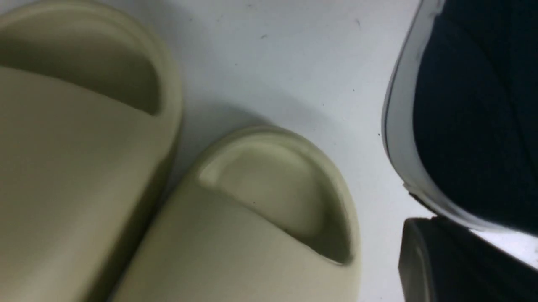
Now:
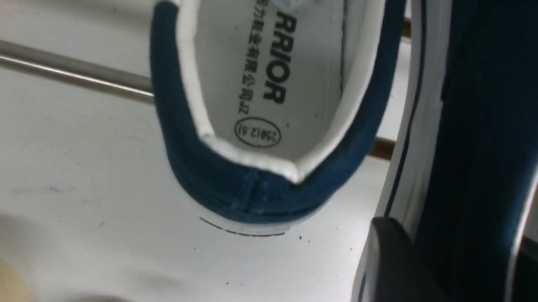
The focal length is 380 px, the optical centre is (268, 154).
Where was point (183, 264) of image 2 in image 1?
[338, 105]
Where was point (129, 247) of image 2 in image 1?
[287, 72]
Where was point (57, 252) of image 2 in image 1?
[212, 58]
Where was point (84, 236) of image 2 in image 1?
[243, 48]
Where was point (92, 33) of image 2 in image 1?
out of view
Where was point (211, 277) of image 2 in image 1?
[364, 125]
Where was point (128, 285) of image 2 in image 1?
[279, 111]
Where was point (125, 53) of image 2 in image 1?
out of view
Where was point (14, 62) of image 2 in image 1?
out of view
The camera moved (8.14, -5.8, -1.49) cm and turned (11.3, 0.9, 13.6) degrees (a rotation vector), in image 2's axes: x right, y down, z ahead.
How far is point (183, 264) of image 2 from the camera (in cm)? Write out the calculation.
In image 1: (338, 105)
Lens distortion: small
Without the rotation = (338, 105) rotated by (-11.3, -0.9, -13.6) degrees = (327, 165)
Disparity in x = 327 - 183 = 144 px
Pixels from centre = 327 - 268 = 59 px
Depth = (focal length × move right - pixels from centre × move ahead) / disparity = (380 × 8.14 - 59 × (-1.49)) / 144 = (3093.2 - (-87.91)) / 144 = 3181.11 / 144 = 22.1 cm
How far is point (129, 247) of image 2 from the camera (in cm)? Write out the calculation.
In image 1: (287, 72)
Lens distortion: small
Without the rotation = (287, 72) rotated by (-11.3, -0.9, -13.6) degrees = (270, 146)
Disparity in x = 270 - 129 = 141 px
Pixels from centre = 270 - 268 = 2 px
Depth = (focal length × move right - pixels from centre × move ahead) / disparity = (380 × 8.14 - 2 × (-1.49)) / 141 = (3093.2 - (-2.98)) / 141 = 3096.18 / 141 = 22.0 cm
